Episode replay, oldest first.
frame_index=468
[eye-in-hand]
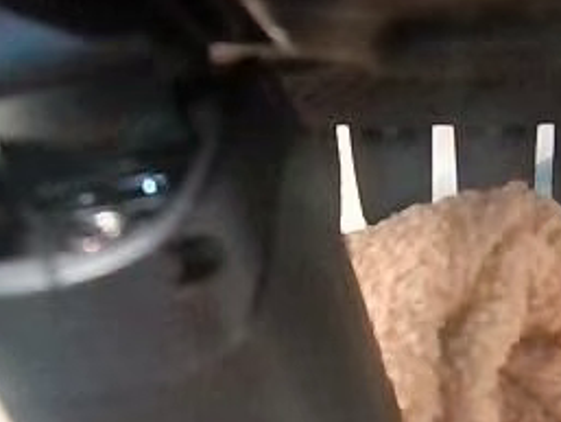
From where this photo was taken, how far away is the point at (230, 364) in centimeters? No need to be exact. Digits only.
6
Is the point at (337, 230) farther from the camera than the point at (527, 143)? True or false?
false
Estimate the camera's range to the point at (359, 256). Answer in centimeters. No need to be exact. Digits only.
9
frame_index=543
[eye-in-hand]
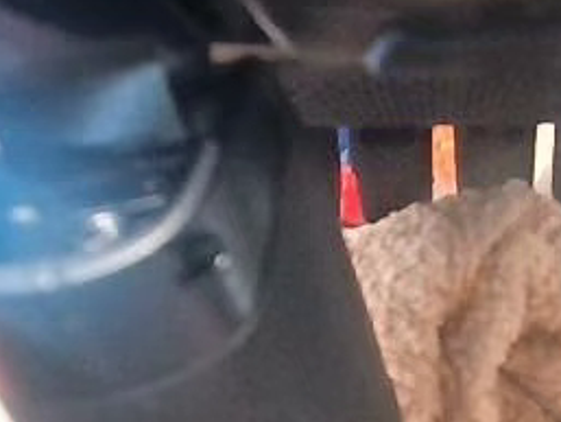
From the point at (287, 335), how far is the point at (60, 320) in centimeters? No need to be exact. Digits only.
2
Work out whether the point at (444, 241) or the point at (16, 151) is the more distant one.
point at (444, 241)
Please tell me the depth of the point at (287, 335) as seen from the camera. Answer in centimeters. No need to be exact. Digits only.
7
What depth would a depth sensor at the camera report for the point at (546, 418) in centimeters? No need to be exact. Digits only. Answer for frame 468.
8
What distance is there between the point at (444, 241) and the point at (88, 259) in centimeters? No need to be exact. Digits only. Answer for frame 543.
5
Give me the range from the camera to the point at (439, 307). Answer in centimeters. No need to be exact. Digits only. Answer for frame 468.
8
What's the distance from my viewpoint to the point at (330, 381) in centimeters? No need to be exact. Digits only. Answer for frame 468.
7
